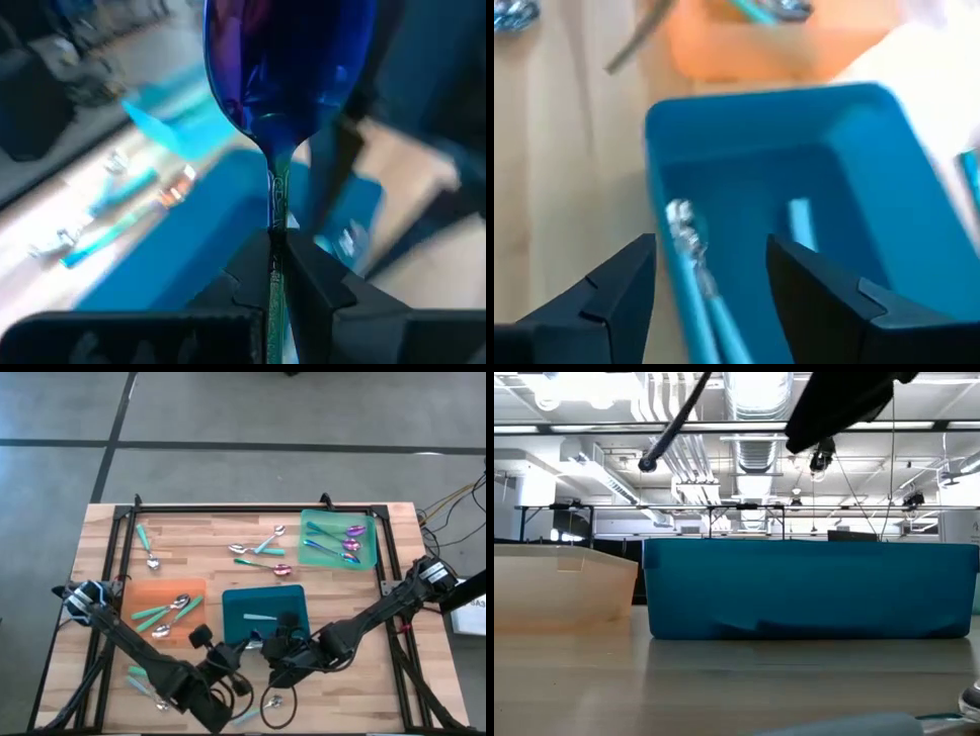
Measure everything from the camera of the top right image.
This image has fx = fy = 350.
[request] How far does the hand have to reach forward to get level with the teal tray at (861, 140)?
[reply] 0.179 m
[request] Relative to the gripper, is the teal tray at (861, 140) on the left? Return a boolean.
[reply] false
